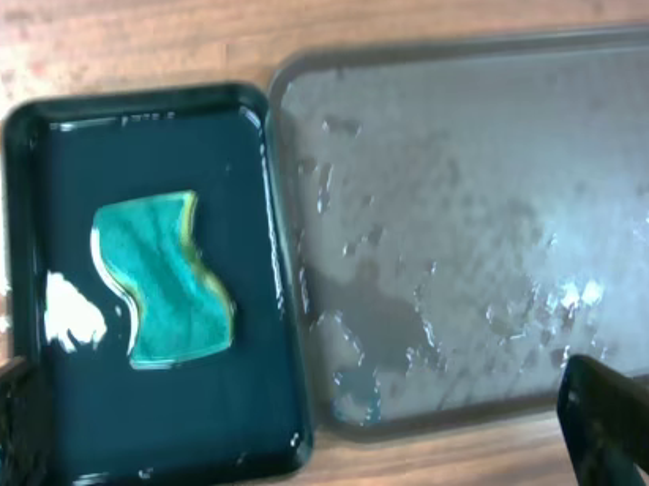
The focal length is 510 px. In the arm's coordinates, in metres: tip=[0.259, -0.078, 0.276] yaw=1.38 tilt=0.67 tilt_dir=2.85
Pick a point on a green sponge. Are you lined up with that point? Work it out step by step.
Green sponge: at (144, 254)
Spot straight below the gripper: (274, 330)
Error right in the image: about -0.089 m
Error up in the image: about 0.050 m
Image right, in the arm's axes = (cos(yaw), sin(yaw)) = (cos(1.38), sin(1.38)) = (0.190, 0.982)
Image up, in the arm's axes = (-sin(yaw), cos(yaw)) = (-0.982, 0.190)
Move = error right * image right + error up * image up = -0.089 * (0.190, 0.982) + 0.050 * (-0.982, 0.190) = (-0.066, -0.078) m
Goal = tip + move = (0.259, -0.078) + (-0.066, -0.078) = (0.193, -0.156) m
Length of the move = sqrt((-0.066)^2 + (-0.078)^2) = 0.102 m
Lined up (within 0.02 m)? 0.102 >= 0.02, so no
